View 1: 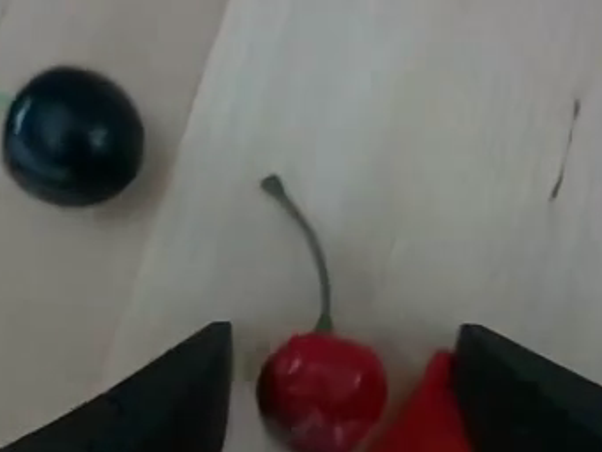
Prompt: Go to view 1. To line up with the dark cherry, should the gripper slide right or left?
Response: left

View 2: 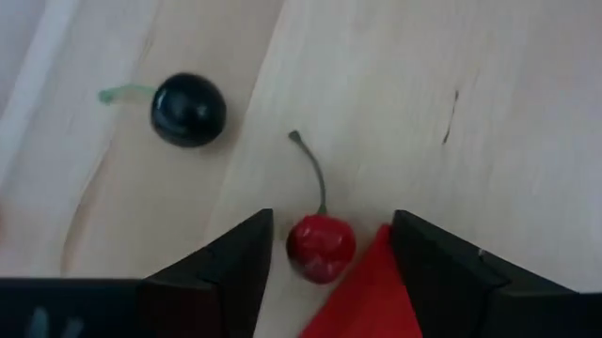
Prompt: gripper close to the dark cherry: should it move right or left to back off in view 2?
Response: right

